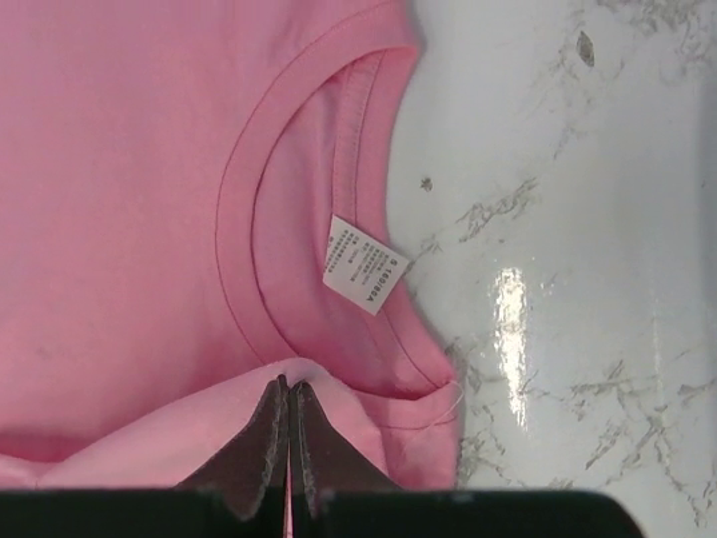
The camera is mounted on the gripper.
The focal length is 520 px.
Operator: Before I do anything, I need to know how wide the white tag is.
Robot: I'd estimate 37 mm.
